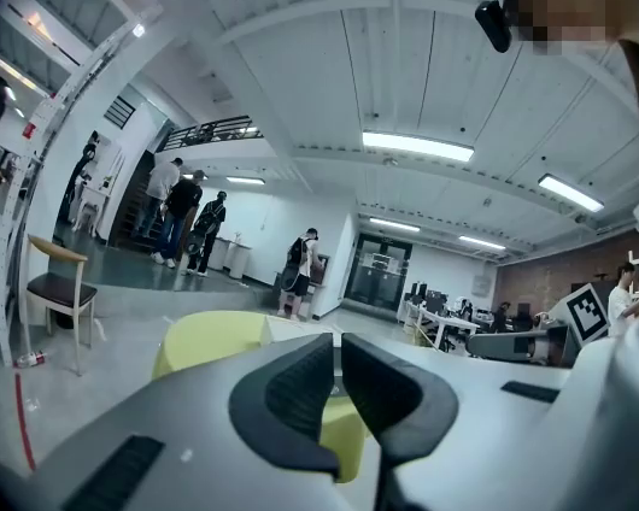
Question: What's the spatial distance between the table located at (210, 341) and the spot at pixel (432, 163) in m?
Answer: 3.08

Question: in the picture how much farther away the spot at pixel (271, 125) is than the table located at (210, 341)
(Unit: m)
Answer: 1.85

Question: Depth order question: does the spot at pixel (478, 130) come after the spot at pixel (432, 163) going away from the camera? (Y/N)
Answer: N.

Question: Need depth of the spot at pixel (346, 264) from the camera. (Unit: m)
Answer: 4.89

Question: Is the spot at pixel (367, 282) more than 2.3 m from where the picture was taken? (Y/N)
Answer: Y.

